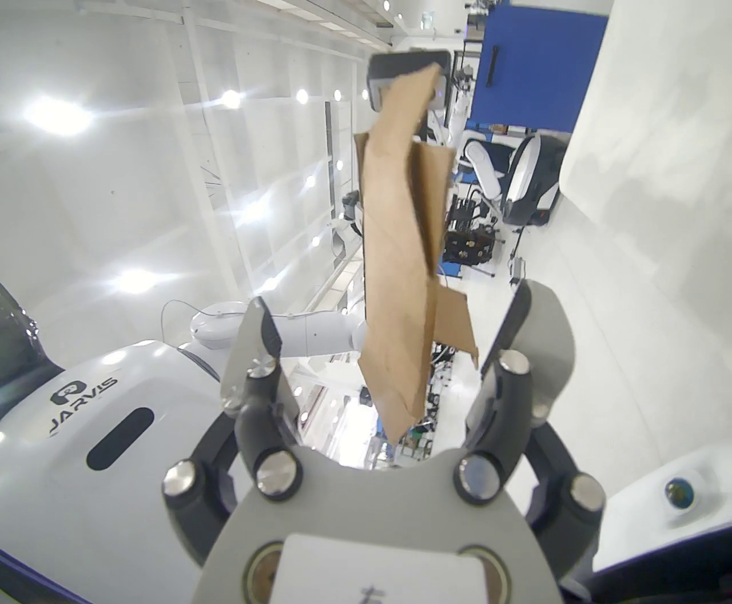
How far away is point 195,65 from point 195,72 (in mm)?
84

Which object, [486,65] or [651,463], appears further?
[486,65]

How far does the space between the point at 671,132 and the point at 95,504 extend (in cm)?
62.3

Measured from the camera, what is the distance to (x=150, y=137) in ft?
10.875

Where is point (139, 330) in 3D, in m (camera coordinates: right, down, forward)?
(-3.304, 0.541, 3.638)

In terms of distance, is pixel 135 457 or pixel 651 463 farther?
pixel 651 463

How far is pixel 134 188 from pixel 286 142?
2799mm

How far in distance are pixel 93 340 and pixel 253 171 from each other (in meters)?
3.450

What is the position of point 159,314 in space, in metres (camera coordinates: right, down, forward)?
(-3.137, 0.322, 3.816)

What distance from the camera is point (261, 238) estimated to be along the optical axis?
17.070ft

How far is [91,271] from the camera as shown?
310.6cm

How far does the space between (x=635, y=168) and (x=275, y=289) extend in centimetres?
598.6

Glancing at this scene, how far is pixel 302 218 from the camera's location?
5920 mm

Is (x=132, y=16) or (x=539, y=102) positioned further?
(x=132, y=16)

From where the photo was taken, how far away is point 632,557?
436 mm

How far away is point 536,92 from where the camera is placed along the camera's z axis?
1012 mm

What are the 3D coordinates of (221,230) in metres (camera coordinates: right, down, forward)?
(-2.591, -1.044, 4.528)

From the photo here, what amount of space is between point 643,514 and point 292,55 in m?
6.649

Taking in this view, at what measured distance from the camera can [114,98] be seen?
2.898 metres

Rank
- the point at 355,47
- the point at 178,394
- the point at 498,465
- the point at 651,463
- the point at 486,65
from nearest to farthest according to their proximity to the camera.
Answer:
the point at 498,465, the point at 178,394, the point at 651,463, the point at 486,65, the point at 355,47

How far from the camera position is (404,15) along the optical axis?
5.424m

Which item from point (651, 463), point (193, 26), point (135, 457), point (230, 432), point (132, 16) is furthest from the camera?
point (193, 26)

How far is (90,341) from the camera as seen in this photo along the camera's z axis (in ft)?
10.446
